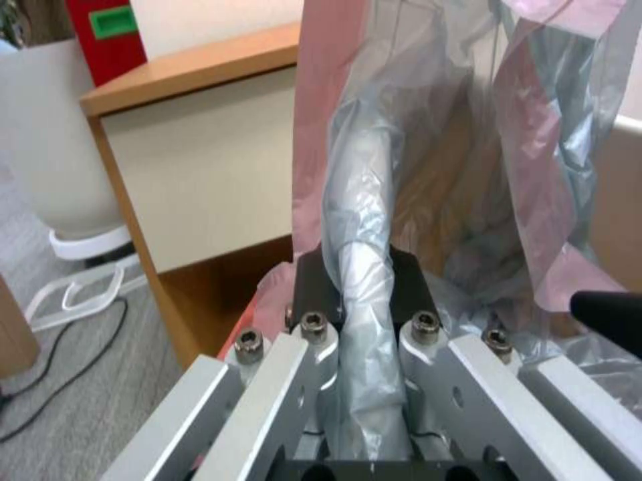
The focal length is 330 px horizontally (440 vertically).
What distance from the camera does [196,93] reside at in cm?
32.6

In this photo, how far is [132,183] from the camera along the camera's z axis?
351 mm

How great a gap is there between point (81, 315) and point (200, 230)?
694 millimetres

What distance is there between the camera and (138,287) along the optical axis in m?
0.909

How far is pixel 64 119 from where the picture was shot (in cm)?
81.6

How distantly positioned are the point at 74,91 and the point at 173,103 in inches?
27.54

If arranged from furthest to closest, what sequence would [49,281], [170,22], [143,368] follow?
[49,281], [143,368], [170,22]

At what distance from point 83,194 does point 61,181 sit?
53 mm

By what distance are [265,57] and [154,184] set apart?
159 millimetres

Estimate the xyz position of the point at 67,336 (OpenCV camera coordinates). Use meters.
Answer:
(-0.632, 0.181, 0.806)

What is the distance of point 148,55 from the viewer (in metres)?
0.612

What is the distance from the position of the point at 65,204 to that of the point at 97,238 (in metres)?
0.105

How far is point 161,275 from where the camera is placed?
40.7 cm

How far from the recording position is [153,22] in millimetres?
597

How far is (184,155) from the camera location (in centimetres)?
34.8

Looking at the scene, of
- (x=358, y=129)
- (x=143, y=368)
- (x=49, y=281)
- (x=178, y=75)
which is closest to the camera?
(x=358, y=129)

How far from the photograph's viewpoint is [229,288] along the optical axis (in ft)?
2.395

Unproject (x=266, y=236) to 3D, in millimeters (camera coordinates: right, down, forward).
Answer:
(-68, -3, 405)

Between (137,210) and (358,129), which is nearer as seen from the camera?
(358,129)

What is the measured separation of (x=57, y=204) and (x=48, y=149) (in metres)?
0.119

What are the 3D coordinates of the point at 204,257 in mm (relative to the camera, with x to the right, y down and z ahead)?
(-142, 16, 400)

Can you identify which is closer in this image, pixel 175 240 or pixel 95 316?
pixel 175 240

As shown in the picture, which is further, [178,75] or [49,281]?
[49,281]
